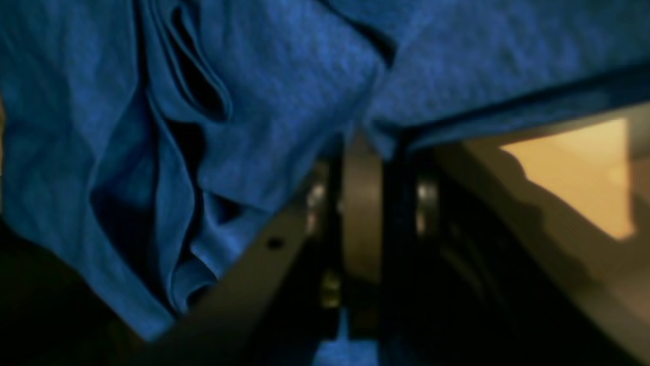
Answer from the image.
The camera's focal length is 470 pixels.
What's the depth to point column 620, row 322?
10.0 cm

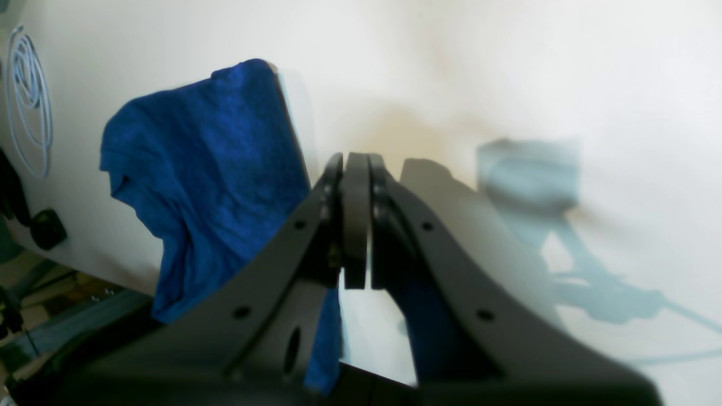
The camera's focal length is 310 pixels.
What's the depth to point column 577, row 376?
4.5 cm

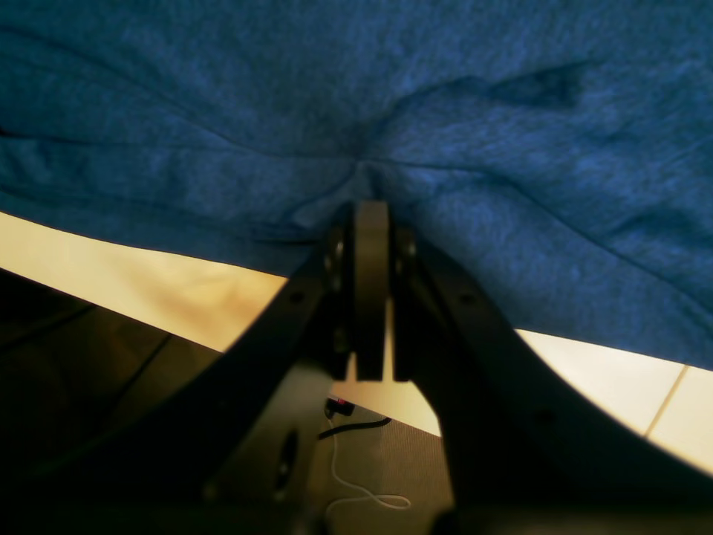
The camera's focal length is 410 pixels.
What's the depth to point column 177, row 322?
20.0 cm

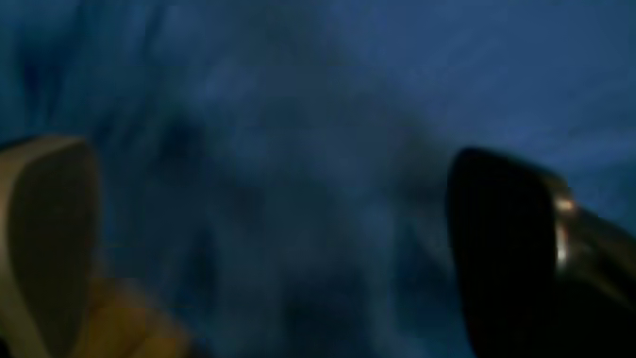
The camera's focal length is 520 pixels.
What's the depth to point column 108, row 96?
25.1 cm

